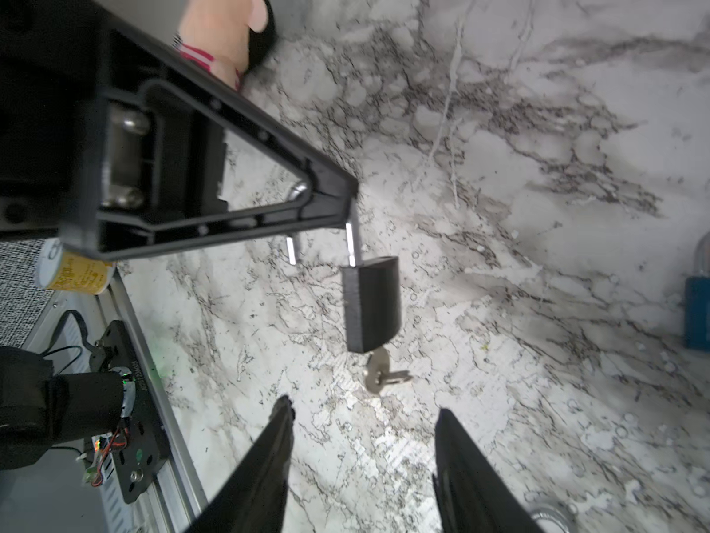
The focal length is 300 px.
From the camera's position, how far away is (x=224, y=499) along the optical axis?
6.4 centimetres

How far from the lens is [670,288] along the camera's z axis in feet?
0.511

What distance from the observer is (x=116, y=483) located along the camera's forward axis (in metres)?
0.343

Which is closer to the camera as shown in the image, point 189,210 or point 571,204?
point 189,210

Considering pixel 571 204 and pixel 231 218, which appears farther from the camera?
pixel 571 204

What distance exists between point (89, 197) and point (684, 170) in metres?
0.279

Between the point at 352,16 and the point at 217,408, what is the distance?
1.347 feet

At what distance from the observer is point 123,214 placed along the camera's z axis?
0.093m

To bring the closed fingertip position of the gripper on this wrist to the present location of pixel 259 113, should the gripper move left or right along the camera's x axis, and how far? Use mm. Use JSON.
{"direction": "left", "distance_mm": 32}

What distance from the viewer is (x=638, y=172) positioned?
0.563ft

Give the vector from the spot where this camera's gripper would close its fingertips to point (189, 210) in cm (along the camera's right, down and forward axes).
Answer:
(-6.4, -6.7, 1.6)

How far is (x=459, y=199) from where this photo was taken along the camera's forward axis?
0.222m

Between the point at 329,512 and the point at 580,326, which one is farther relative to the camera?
the point at 329,512

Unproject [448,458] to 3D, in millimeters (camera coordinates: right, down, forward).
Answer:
(24, 46, 77)

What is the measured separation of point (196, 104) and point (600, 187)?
8.71 inches

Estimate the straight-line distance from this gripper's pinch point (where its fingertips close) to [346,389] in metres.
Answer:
0.148

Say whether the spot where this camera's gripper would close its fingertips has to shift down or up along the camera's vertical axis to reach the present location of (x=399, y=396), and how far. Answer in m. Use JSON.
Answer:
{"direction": "down", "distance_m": 0.040}

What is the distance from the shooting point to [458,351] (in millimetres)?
202

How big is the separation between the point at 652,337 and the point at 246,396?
30.1cm

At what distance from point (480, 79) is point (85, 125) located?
0.254 meters

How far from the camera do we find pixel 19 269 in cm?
49.8

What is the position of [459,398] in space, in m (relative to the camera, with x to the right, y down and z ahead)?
(0.069, 0.081, 0.197)

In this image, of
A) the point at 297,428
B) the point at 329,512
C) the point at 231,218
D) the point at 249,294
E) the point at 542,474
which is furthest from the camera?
the point at 249,294

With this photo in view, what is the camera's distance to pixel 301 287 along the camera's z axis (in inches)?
11.02

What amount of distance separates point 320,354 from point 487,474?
0.655 ft

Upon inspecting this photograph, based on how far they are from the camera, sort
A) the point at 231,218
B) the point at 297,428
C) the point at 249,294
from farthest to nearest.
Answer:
the point at 249,294 > the point at 297,428 > the point at 231,218

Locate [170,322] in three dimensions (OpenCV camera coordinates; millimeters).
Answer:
(-218, 61, 365)
